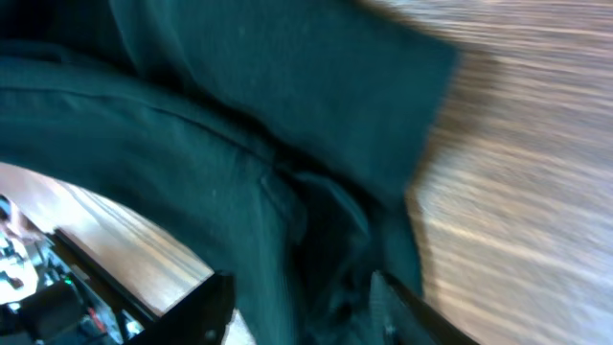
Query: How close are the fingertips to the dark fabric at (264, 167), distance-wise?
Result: Approximately 65mm
